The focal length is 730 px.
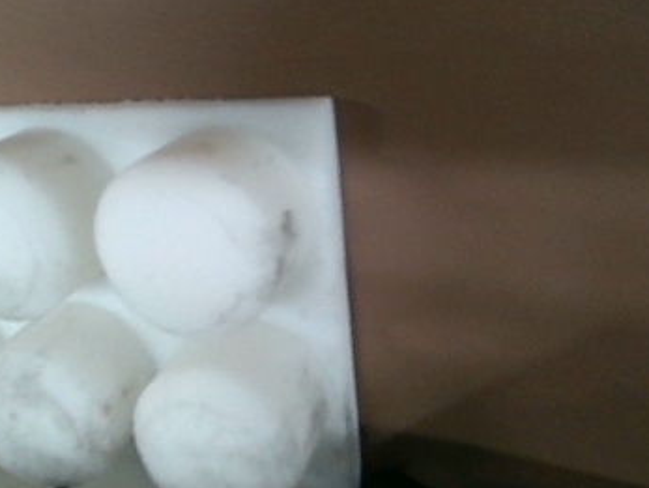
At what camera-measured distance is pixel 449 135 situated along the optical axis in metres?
0.11

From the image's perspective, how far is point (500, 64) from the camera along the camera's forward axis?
0.10m

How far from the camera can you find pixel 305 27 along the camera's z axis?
4.21 inches

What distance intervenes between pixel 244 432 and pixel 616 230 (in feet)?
0.20

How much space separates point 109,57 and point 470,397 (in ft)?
0.27

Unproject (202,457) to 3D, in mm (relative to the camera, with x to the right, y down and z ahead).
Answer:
(-18, 32, 111)

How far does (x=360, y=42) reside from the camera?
106 millimetres

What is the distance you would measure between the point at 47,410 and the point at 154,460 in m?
0.02

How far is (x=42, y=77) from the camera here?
122mm

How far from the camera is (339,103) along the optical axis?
0.11 m

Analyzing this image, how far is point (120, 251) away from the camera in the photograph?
10.4cm

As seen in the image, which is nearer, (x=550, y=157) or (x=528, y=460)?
(x=550, y=157)

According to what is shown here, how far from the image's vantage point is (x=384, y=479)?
0.13 m

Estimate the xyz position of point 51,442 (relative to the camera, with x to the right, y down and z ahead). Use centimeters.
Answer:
(-4.5, 3.2, 11.9)

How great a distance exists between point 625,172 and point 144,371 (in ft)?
0.27

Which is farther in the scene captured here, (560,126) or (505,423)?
(505,423)

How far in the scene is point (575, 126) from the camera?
4.02 inches

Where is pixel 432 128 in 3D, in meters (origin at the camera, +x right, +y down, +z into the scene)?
(0.016, -0.017, 0.108)

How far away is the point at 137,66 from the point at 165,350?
0.05 m

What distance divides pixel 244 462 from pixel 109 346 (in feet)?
0.10
